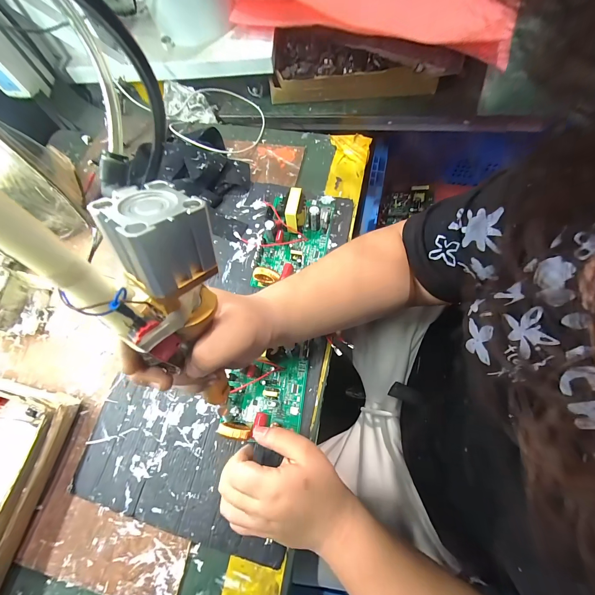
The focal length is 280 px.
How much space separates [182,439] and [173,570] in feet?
0.406

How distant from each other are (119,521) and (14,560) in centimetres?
11.6

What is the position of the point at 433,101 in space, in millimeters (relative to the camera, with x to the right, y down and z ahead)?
(265, -383, 546)

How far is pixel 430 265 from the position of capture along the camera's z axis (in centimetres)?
30.3

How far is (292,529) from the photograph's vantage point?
25.6 centimetres

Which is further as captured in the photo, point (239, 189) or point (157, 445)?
point (239, 189)

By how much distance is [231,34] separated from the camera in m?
0.542

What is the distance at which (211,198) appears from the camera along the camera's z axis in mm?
444

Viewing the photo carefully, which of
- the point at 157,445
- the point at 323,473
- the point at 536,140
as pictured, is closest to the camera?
the point at 323,473

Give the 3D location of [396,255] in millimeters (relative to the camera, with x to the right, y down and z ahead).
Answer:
(114, -48, 321)

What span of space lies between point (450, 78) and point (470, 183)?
16.93 inches

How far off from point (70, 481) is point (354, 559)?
0.325 meters

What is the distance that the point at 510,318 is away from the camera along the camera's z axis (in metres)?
0.233

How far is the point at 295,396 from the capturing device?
340 millimetres

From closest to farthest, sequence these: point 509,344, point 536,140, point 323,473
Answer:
point 509,344 < point 323,473 < point 536,140

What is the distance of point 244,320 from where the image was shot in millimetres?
201

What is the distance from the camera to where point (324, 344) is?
359 mm

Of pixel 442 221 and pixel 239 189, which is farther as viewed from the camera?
pixel 239 189

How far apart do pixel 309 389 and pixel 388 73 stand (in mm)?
563

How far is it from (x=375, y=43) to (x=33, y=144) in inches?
21.86

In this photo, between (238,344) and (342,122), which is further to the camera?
(342,122)

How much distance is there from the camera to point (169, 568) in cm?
29.2

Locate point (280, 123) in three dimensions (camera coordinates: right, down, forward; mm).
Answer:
(-36, -361, 581)
